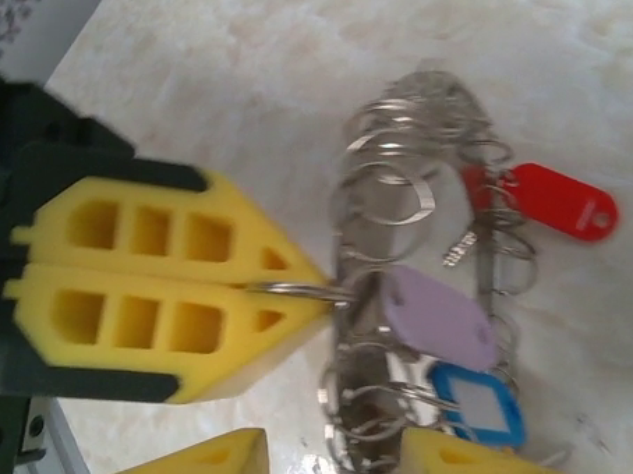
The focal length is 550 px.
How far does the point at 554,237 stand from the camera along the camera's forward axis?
9.27 inches

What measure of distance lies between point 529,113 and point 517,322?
104mm

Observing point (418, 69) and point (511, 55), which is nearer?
point (511, 55)

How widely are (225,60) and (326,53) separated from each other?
0.352 feet

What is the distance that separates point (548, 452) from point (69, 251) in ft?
0.610

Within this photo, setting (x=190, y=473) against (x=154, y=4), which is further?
(x=154, y=4)

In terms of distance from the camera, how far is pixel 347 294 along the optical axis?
0.121 m

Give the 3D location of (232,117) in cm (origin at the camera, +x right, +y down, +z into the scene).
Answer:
(-6.2, -8.8, 40.8)

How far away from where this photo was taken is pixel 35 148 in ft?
0.383

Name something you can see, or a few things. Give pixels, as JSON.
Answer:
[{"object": "keyring", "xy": [405, 117]}]

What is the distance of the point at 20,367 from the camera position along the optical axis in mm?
109

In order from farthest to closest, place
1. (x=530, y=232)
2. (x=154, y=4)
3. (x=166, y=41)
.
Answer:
(x=154, y=4), (x=166, y=41), (x=530, y=232)

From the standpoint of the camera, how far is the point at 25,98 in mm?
147

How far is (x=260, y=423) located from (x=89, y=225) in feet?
0.656

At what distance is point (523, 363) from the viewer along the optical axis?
223 mm

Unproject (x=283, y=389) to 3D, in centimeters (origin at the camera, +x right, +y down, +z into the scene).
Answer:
(-1.7, 8.1, 28.9)

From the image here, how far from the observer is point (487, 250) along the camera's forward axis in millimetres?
251

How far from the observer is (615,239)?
221mm
